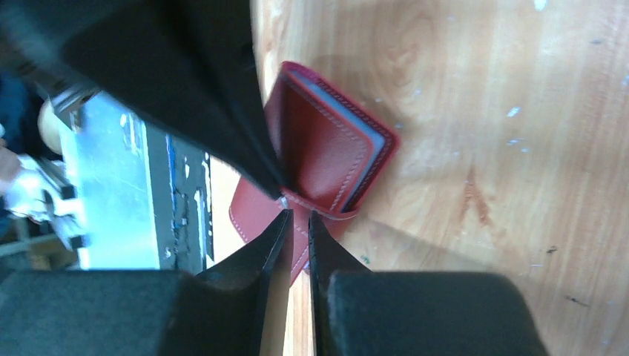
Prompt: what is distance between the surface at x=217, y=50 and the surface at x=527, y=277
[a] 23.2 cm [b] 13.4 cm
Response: [b] 13.4 cm

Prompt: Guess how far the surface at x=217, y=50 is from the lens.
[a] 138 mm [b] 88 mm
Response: [b] 88 mm

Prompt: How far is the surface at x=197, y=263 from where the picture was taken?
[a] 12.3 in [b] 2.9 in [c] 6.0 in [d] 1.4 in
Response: [a] 12.3 in

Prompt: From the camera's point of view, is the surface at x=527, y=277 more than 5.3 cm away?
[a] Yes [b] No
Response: [a] Yes

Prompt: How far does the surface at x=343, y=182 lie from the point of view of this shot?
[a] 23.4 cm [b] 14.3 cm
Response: [b] 14.3 cm

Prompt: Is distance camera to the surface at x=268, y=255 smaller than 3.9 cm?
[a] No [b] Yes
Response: [a] No

